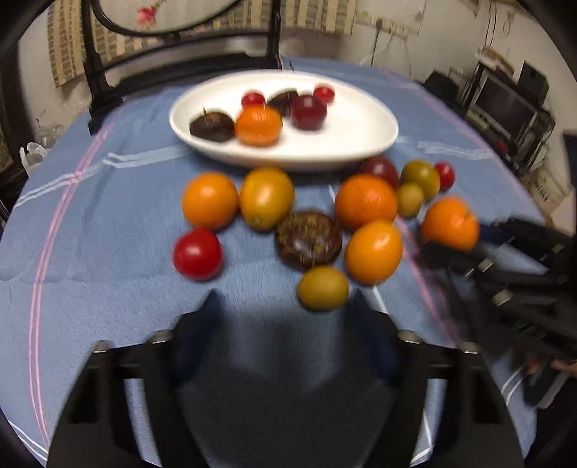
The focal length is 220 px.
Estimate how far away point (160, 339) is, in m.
0.068
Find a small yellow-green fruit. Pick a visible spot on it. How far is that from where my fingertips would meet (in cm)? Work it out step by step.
Where the fingertips would meet: at (284, 294), depth ~ 13.1 cm
Small yellow-green fruit: at (321, 287), depth ~ 11.2 cm
Ahead = object depth - fingertip depth = 11.2 - 13.1 = -1.9 cm
Right of the fingertips ~ 1.9 cm
Down from the fingertips ~ -0.8 cm
Distance = sqrt(ahead**2 + right**2 + down**2) = sqrt((-1.9)**2 + 1.9**2 + (-0.8)**2) = 2.8 cm
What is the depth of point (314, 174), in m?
0.186
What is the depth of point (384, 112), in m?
0.227
